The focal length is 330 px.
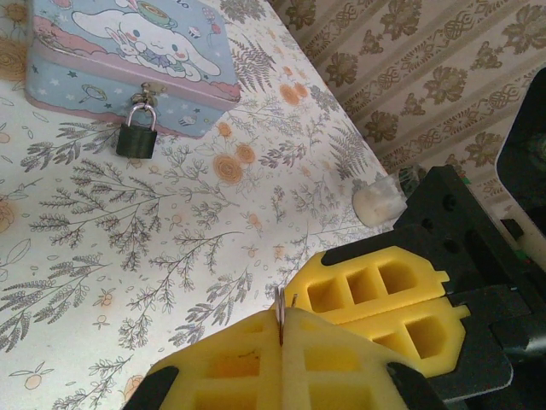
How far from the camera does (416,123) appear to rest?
63.8cm

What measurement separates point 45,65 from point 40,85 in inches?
1.02

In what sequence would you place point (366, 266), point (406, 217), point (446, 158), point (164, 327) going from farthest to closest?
point (446, 158) → point (164, 327) → point (406, 217) → point (366, 266)

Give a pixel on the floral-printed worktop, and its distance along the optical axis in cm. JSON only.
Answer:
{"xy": [78, 257], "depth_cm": 25.5}

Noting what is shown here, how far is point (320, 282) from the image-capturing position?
11.1 cm

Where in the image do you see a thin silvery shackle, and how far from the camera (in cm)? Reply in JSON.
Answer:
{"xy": [153, 114], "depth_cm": 30.5}

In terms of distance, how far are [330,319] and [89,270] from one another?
224 millimetres

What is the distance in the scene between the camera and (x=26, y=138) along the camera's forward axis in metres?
0.264

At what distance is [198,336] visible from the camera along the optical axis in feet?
0.952

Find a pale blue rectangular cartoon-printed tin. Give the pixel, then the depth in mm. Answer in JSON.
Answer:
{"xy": [112, 47], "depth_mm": 260}

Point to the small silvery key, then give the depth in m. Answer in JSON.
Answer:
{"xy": [281, 310], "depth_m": 0.088}

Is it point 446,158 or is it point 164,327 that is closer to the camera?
point 164,327

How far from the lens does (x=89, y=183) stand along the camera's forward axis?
28.2 centimetres

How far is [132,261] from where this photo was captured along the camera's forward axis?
28.0 centimetres

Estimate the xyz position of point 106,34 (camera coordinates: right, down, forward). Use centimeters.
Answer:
(-13.5, -13.6, 26.2)

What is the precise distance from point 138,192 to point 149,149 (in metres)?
0.042

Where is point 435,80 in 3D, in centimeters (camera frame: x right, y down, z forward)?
(28.5, -22.3, 58.8)

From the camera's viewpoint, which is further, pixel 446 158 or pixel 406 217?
pixel 446 158

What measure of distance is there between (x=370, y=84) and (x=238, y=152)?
1.231 feet

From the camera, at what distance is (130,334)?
25.7 cm

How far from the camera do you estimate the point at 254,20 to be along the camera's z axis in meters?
0.567
